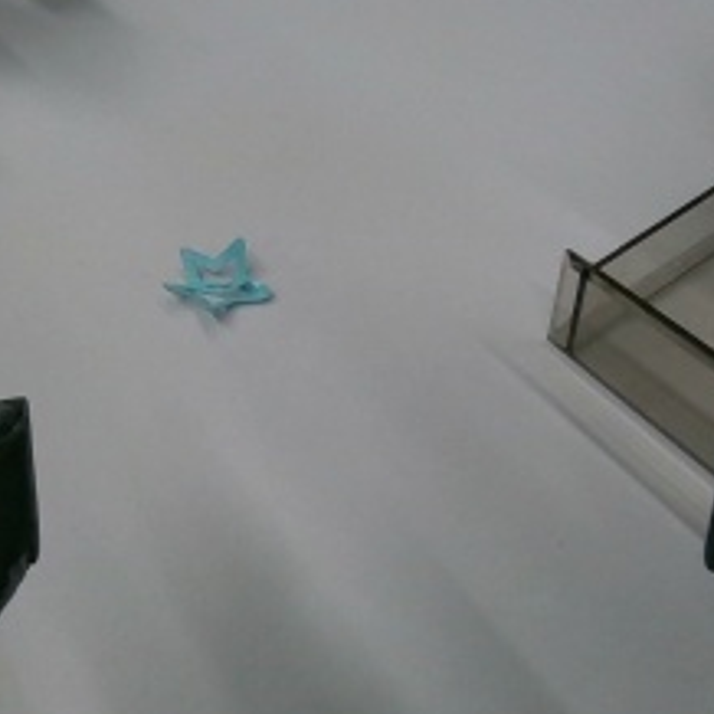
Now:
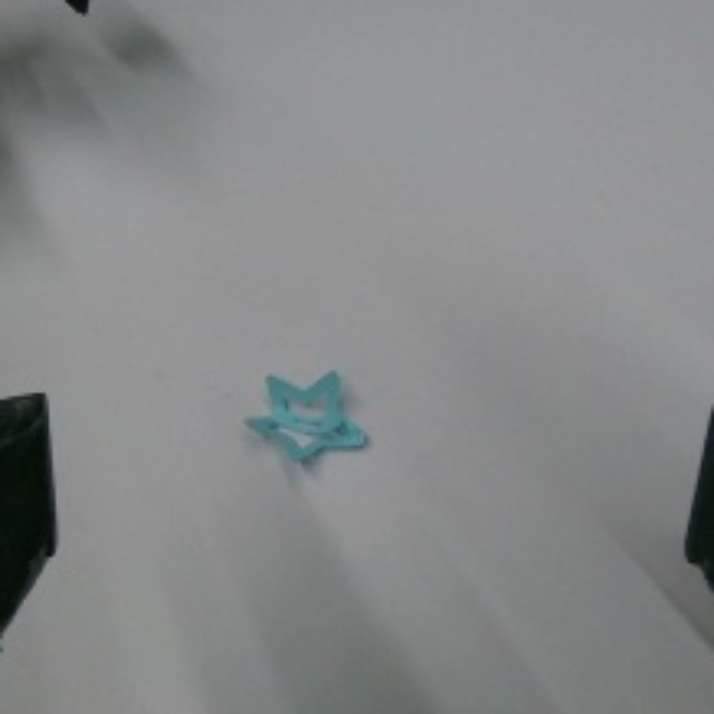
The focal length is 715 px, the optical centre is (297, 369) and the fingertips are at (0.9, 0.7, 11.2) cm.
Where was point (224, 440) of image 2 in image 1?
[145, 307]
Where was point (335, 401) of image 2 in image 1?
[243, 265]
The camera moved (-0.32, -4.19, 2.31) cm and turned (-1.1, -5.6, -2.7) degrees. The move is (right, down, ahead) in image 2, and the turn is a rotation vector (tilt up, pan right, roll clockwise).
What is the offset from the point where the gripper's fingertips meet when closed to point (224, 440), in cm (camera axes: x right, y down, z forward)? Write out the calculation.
Match in image 1: (145, 307)
Lens distortion: small
Without the rotation = (145, 307) rotated by (1.1, 5.6, 2.7) degrees = (220, 289)
Shift in y = 289 − 440 = -151 px
Pixels from centre = 289 − 369 = -80 px
Depth = (focal length × move down − pixels from centre × move ahead) ÷ shift = (715 × (-4.19) − (-80) × 2.31) ÷ (-151) = (-2995.85 − (-184.8)) ÷ (-151) = -2811.05 ÷ (-151) = 18.6 cm
Right of the camera = (x − centre x) × depth ÷ focal length = (224 − 297) × 18.6 ÷ 715 = -1.9 cm
Down from the camera = (y − centre y) × depth ÷ focal length = (440 − 369) × 18.6 ÷ 715 = 1.8 cm
From the fingertips = (right, down, depth) − fingertips = (-1.9, 1.8, 18.6) − (0.9, 0.7, 11.2) = (-2.8, 1.1, 7.4) cm
If I closed now, would that point be between the fingertips? no
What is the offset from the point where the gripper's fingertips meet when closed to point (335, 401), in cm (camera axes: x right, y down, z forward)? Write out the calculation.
Match in image 1: (243, 265)
Lens distortion: small
Without the rotation = (243, 265) rotated by (1.1, 5.6, 2.7) degrees = (318, 250)
Shift in y = 250 − 401 = -151 px
Pixels from centre = 250 − 369 = -119 px
Depth = (focal length × move down − pixels from centre × move ahead) ÷ shift = (715 × (-4.19) − (-119) × 2.31) ÷ (-151) = (-2995.85 − (-274.89)) ÷ (-151) = -2720.96 ÷ (-151) = 18.0 cm
Right of the camera = (x − centre x) × depth ÷ focal length = (335 − 297) × 18.0 ÷ 715 = 1.0 cm
Down from the camera = (y − centre y) × depth ÷ focal length = (401 − 369) × 18.0 ÷ 715 = 0.8 cm
From the fingertips = (right, down, depth) − fingertips = (1.0, 0.8, 18.0) − (0.9, 0.7, 11.2) = (0.1, 0.1, 6.8) cm
If I closed now, would that point be between the fingertips? no
